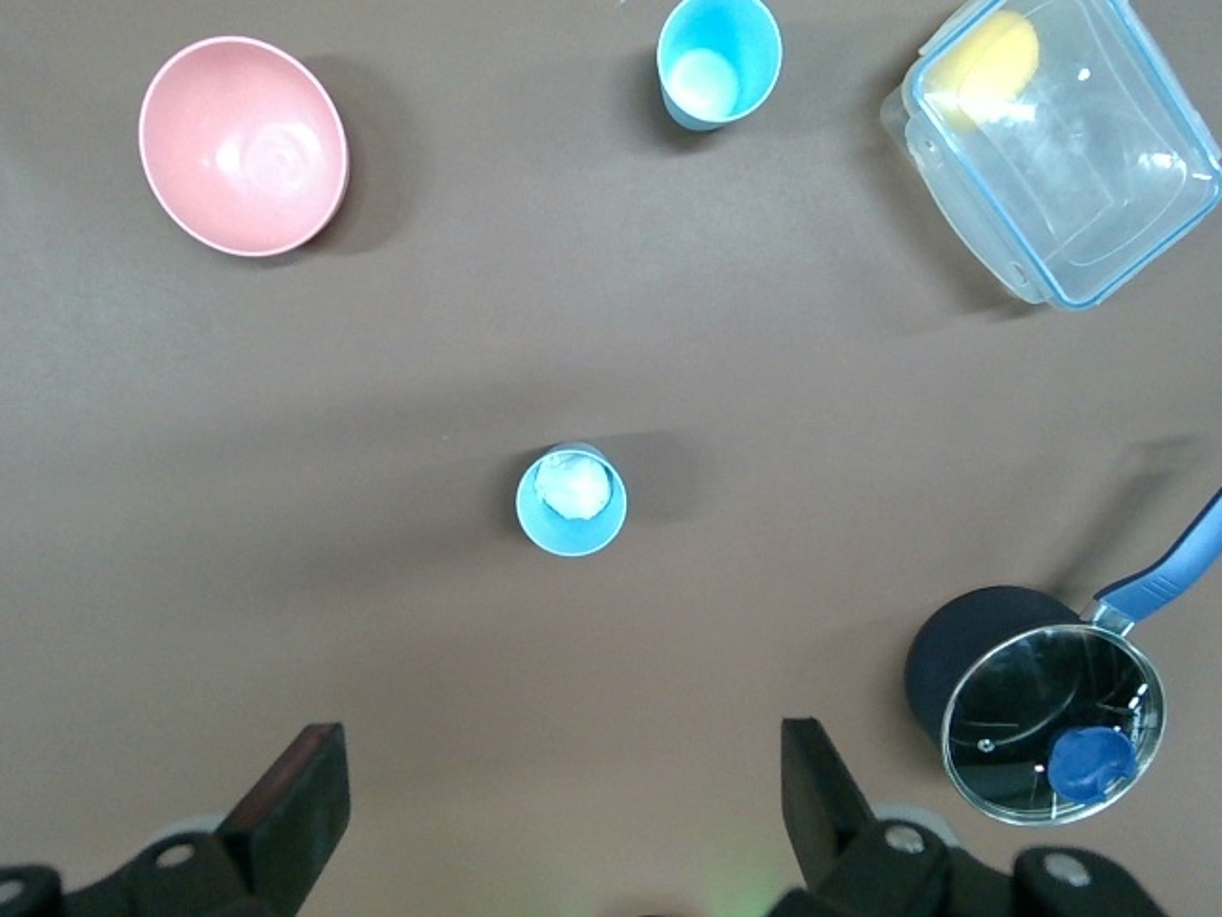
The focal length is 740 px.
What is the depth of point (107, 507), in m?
0.58
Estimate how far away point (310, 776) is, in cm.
13.2
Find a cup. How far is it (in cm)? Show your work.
Location: (569, 495)
Edges: (537, 459), (606, 546)
Size in pixels = sqrt((606 - 537)^2 + (546 - 459)^2) = 111 px
Actual size ≈ 8.7 cm
Depth = focal length * actual size / size in pixels = 740 * 8.7 / 111 = 58.0 cm
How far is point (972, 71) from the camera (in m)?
0.47
